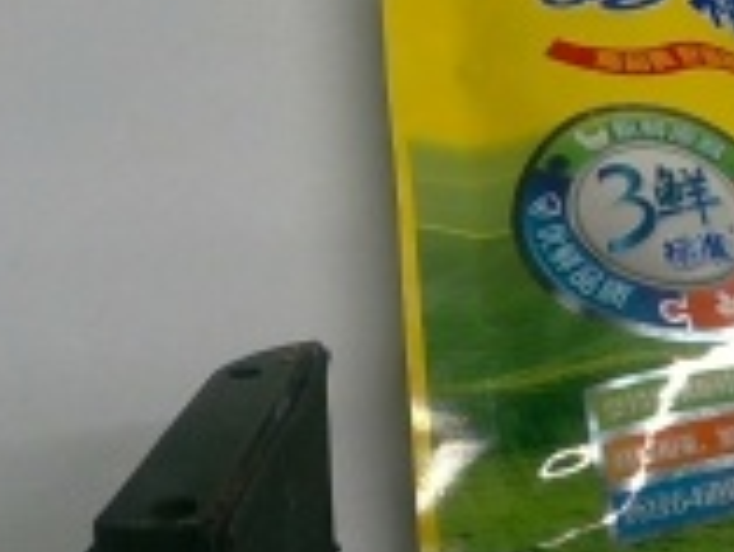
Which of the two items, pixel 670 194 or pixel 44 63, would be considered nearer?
pixel 670 194

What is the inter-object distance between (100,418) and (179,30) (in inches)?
2.94

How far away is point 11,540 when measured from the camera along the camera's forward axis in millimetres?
117

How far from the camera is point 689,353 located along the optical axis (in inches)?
5.05

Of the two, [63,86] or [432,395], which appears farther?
[63,86]

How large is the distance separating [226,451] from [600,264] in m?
0.075

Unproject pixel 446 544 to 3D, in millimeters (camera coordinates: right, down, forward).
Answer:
(10, 32, 118)

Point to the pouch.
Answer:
[722,226]

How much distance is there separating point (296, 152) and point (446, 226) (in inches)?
1.23

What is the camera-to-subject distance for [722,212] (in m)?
0.142

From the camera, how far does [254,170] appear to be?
161 mm

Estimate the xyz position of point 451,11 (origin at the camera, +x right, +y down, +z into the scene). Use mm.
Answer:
(15, -44, 175)

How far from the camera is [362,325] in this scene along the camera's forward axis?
147 mm

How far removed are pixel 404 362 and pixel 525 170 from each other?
3.3 centimetres

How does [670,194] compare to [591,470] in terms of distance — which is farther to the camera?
[670,194]

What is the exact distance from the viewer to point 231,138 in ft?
0.538

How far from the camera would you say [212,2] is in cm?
18.3

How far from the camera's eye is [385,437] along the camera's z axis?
136mm
